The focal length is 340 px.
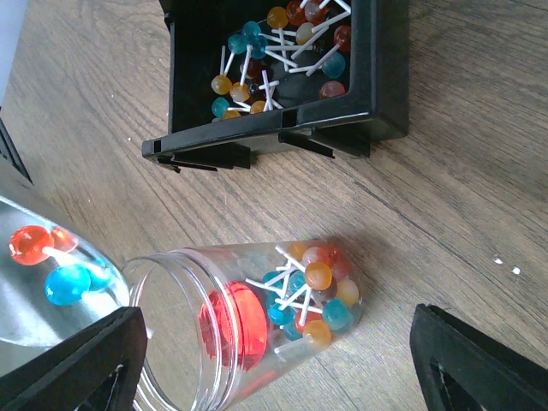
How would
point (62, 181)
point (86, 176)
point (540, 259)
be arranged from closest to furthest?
point (540, 259), point (86, 176), point (62, 181)

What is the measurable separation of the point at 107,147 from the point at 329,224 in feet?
0.972

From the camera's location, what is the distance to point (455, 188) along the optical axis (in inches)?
6.57

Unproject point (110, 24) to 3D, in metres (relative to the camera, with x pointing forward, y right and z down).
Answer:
(0.393, -0.192, -0.216)

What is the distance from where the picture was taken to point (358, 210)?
19.8 centimetres

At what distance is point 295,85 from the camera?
0.729 ft

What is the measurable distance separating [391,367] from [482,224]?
9.0cm

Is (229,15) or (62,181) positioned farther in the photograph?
(62,181)

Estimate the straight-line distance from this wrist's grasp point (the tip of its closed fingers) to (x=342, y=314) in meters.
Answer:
0.089

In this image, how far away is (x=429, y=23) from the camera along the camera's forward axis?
0.178m

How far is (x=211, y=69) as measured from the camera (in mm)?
263

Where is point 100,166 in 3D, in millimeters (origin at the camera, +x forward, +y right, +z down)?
(392, -203, -46)

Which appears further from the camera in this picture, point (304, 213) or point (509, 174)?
point (304, 213)

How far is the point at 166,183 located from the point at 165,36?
146 mm

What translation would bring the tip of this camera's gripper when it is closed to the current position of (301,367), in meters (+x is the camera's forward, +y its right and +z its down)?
(0.121, 0.018, 0.071)

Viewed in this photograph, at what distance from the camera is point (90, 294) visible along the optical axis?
0.385 feet

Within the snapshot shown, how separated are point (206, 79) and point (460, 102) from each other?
0.178 meters

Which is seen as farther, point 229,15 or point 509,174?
point 229,15

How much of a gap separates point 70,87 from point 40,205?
0.439m

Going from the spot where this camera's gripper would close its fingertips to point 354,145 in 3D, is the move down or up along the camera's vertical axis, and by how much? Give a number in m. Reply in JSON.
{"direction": "up", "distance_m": 0.065}

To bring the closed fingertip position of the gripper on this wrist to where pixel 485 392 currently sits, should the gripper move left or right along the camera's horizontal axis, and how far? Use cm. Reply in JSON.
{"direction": "right", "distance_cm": 3.9}

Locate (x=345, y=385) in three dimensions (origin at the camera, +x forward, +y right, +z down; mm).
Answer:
(197, 43, 107)

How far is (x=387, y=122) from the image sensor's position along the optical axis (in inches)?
5.54

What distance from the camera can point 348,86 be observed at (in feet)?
0.648

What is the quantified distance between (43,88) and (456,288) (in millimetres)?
614

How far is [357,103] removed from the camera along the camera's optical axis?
11.7 cm

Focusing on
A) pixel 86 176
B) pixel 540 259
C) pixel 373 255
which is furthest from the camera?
pixel 86 176
